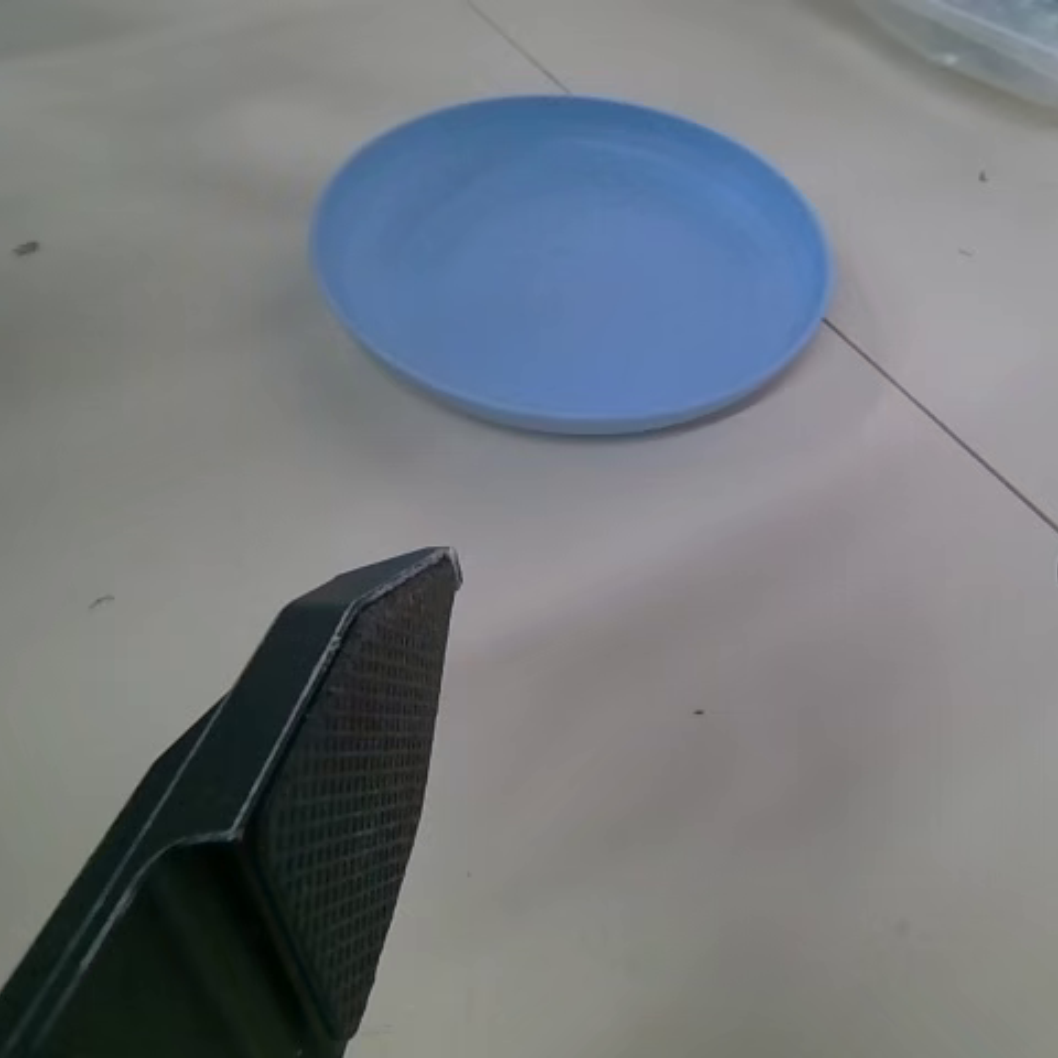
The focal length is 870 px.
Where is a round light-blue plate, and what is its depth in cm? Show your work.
Position in the image: (578, 265)
Opposite edges: (314, 265), (829, 265)
Size in pixels = 829 - 314 = 515 px
True size ≈ 20.5 cm
Depth = focal length * true size / size in pixels = 870 * 20.5 / 515 = 34.6 cm
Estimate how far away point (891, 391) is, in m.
0.343
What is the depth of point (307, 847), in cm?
6.4
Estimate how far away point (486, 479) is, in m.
0.284
